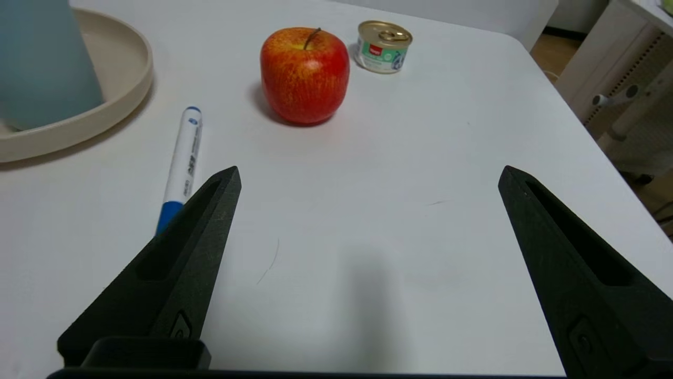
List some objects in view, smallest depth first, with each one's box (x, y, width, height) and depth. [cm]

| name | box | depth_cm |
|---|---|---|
| light blue cup | [0, 0, 103, 130] | 22.3 |
| blue whiteboard marker | [156, 106, 46, 129] | 23.2 |
| red apple | [260, 27, 90, 98] | 26.8 |
| beige round tray | [0, 9, 152, 153] | 32.5 |
| small tin can | [356, 21, 57, 53] | 38.6 |

